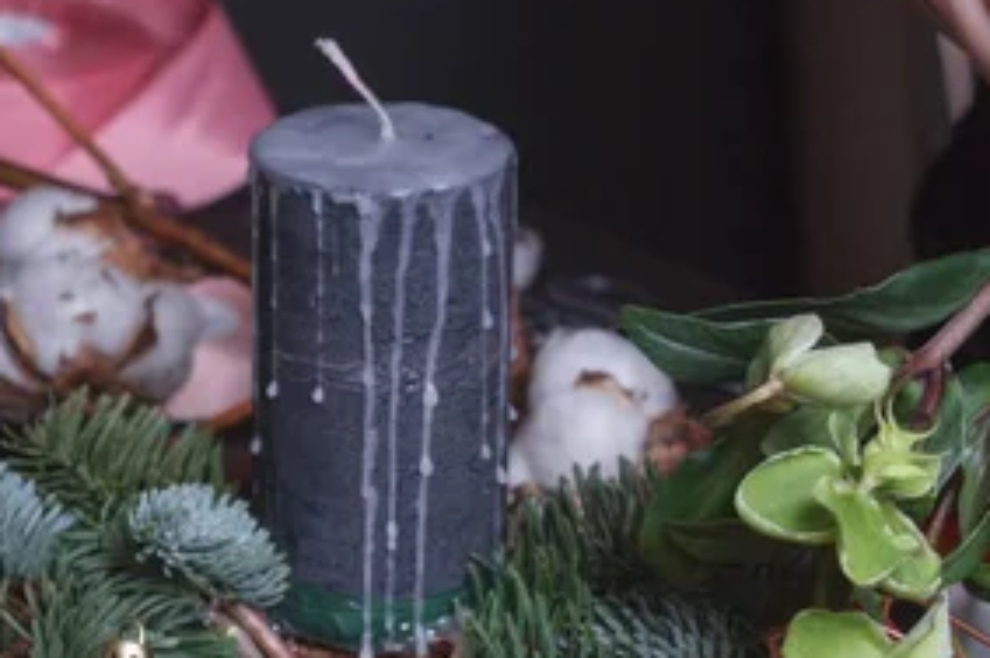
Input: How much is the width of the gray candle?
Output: 6.4 centimeters
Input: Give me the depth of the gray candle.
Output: 98.2 centimeters
